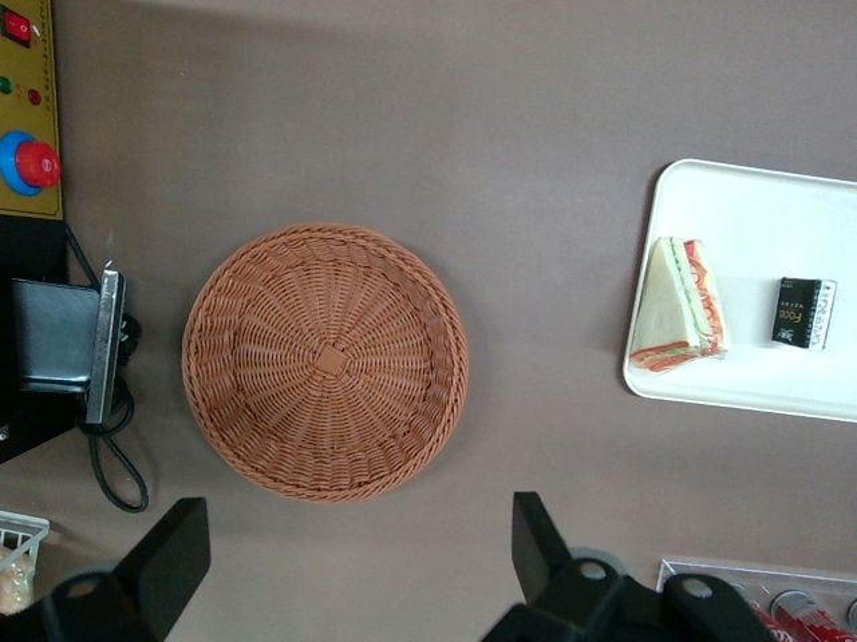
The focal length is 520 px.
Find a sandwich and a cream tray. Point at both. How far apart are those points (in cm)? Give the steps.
Sandwich: at (683, 312), depth ~ 50.8 cm
Cream tray: at (749, 388), depth ~ 59.9 cm
Offset across the image ~ 14.9 cm
Depth offset = 59.9 - 50.8 = 9.1 cm
Total distance = sqrt(offset across the image**2 + depth offset**2) = sqrt(14.9**2 + 9.1**2) = 17.5 cm
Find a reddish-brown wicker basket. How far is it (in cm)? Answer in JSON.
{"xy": [326, 360], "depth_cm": 56.8}
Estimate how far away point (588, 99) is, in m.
0.549
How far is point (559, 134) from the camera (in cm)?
55.3
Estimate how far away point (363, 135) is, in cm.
54.9
